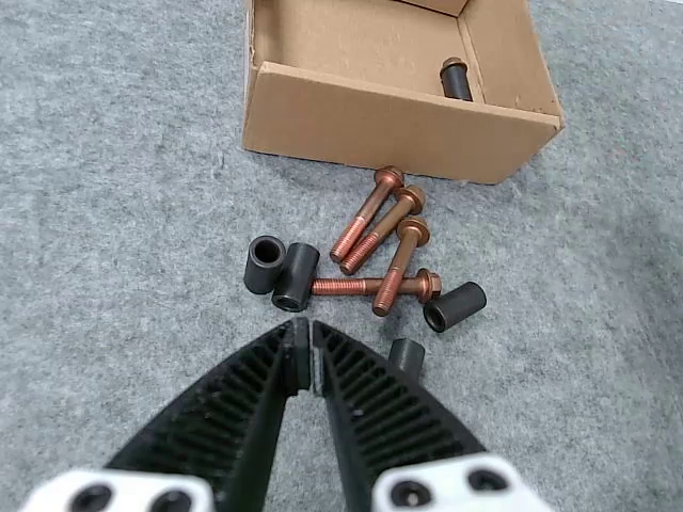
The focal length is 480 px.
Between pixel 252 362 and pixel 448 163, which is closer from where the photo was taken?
pixel 252 362

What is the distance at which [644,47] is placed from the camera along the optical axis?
44.7 centimetres

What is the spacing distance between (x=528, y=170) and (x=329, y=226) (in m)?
0.157

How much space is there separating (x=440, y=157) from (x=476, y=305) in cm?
9.2

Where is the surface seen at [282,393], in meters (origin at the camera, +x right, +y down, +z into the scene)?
(-0.011, 0.035, 0.119)

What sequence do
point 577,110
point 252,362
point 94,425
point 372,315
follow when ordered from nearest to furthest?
1. point 252,362
2. point 94,425
3. point 372,315
4. point 577,110

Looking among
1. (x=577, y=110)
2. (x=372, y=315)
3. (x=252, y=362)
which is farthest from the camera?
(x=577, y=110)

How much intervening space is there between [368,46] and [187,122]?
0.150 m

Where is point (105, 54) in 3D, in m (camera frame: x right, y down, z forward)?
(-0.124, -0.109, 0.272)

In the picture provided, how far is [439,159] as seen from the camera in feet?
0.955

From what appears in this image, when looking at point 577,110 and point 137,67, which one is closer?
point 137,67

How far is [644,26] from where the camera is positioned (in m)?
0.464

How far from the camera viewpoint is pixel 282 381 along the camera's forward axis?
4.68 inches

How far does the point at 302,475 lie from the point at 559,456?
131 millimetres

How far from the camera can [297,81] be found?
0.227 m

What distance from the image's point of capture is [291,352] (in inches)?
4.78

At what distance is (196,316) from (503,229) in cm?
19.3

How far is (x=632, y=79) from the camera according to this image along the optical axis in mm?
418

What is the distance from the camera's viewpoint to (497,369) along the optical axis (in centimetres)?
25.9

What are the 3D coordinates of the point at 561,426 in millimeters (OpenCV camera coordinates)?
(121, 91, 252)

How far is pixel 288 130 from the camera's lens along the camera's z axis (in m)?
0.260

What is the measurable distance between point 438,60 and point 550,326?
203 millimetres
